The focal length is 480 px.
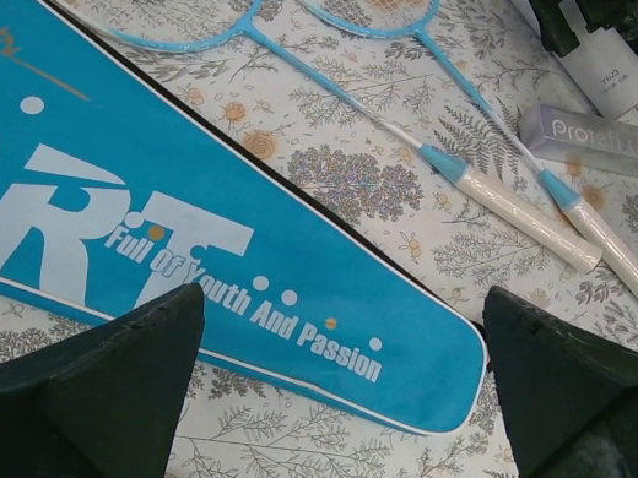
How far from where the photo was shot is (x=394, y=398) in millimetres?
361

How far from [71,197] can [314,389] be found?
227mm

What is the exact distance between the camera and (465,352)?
15.19 inches

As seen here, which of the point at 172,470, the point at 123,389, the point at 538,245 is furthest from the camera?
the point at 538,245

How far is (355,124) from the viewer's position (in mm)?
462

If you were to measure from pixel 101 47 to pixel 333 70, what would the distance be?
0.209 m

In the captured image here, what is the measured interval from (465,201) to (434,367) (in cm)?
17.3

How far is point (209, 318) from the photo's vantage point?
1.146ft

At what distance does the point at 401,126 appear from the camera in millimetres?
477

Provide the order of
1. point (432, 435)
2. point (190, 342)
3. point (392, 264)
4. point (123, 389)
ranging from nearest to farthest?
point (123, 389) → point (190, 342) → point (432, 435) → point (392, 264)

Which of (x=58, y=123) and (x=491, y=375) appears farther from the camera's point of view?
(x=491, y=375)

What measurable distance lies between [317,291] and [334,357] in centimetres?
5.2

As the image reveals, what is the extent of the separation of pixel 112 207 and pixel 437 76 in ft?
1.166

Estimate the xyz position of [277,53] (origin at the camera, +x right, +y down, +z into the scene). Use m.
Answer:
(-0.039, -0.180, 0.462)

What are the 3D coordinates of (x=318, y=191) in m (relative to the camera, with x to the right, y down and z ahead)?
(0.000, -0.042, 0.427)

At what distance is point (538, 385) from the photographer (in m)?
0.103

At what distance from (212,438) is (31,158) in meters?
0.243

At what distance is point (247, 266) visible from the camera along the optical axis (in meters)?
0.369

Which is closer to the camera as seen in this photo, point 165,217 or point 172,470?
point 172,470

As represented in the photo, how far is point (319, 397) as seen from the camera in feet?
1.160

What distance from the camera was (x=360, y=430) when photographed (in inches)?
14.39

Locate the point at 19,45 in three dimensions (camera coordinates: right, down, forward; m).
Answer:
(-0.232, -0.150, 0.380)
